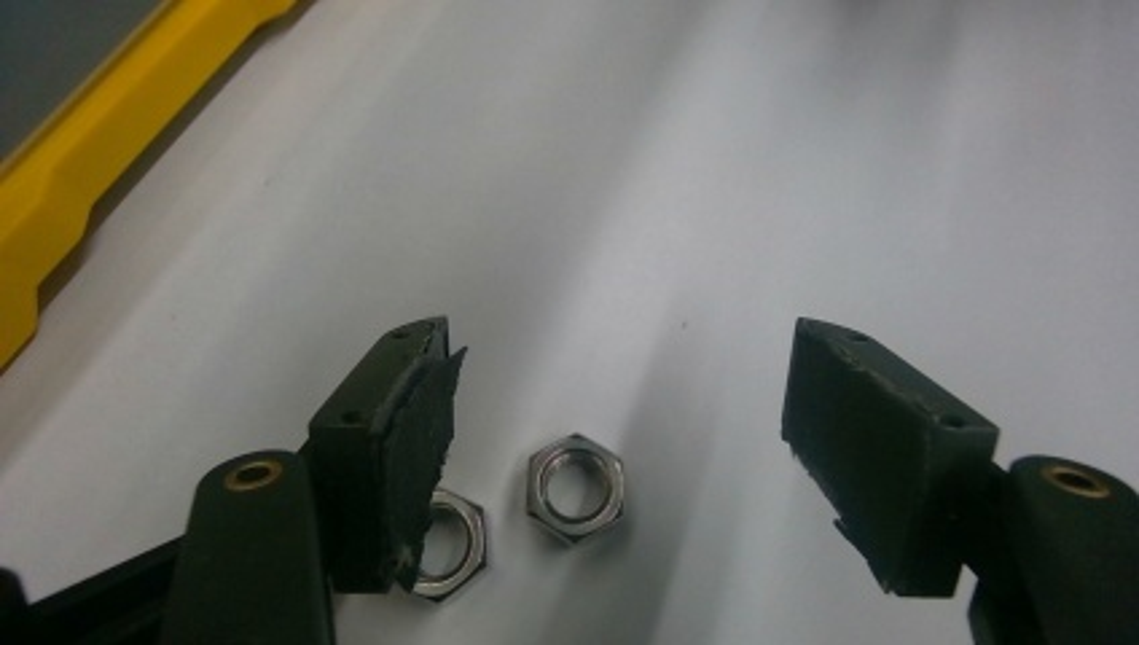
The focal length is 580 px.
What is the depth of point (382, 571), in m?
0.070
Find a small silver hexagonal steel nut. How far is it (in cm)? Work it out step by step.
Position in the image: (576, 450)
Endpoints: (576, 436), (576, 541)
Size in the image = 541 − 436 = 105 px
Actual size ≈ 2.1 cm
Depth = focal length × actual size ÷ size in the image = 580 × 2.1 ÷ 105 = 11.6 cm
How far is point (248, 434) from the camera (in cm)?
13.6
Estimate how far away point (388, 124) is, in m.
0.178
